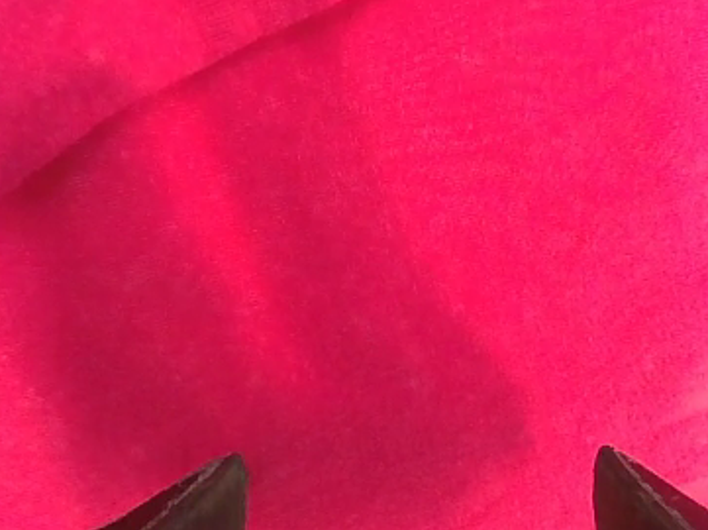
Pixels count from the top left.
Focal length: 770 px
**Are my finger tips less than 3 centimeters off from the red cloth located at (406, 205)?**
no

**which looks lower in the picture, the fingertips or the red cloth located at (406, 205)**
the fingertips

